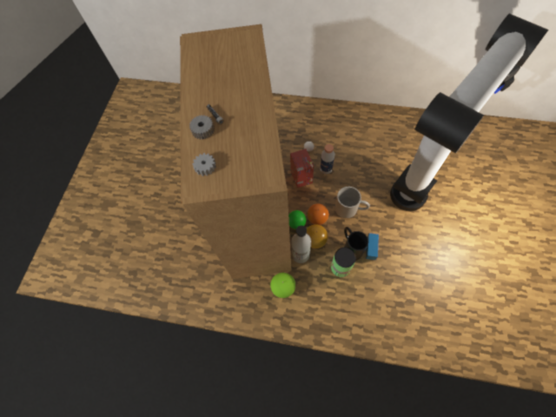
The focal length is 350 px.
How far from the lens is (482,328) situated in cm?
109.0

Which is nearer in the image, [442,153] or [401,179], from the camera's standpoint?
[442,153]

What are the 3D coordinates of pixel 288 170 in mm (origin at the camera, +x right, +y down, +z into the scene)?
(42, -146, 1364)

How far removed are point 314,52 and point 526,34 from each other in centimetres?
65.8

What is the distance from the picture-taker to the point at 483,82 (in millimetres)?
813

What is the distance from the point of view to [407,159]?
1360 millimetres

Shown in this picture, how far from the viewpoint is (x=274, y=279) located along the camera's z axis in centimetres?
112.3

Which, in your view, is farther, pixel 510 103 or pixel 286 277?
pixel 510 103

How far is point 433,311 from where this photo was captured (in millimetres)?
1118

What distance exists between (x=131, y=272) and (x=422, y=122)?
3.359ft

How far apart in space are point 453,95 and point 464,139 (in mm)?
125

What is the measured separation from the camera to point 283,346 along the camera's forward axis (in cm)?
180.3

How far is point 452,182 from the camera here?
1.310 metres

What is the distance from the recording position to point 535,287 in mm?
1134

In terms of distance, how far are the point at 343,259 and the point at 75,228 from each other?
3.213 ft

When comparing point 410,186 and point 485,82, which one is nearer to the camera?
point 485,82

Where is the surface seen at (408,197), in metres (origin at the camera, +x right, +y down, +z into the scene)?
(0.457, -0.038, 1.232)
